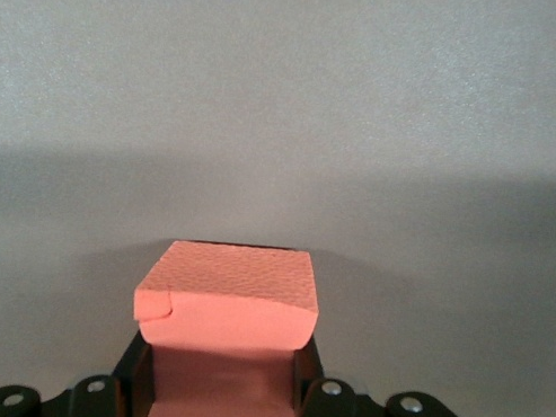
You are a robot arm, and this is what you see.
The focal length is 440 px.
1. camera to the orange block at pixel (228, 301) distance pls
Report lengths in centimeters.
It's roughly 13.8 centimeters from the lens.
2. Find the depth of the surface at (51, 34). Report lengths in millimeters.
182 millimeters from the camera.
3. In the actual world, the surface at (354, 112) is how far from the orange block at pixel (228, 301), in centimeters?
My estimate is 10.4 centimeters.
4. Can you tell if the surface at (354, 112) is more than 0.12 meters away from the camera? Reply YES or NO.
YES
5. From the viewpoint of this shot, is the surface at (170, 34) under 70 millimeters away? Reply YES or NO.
NO
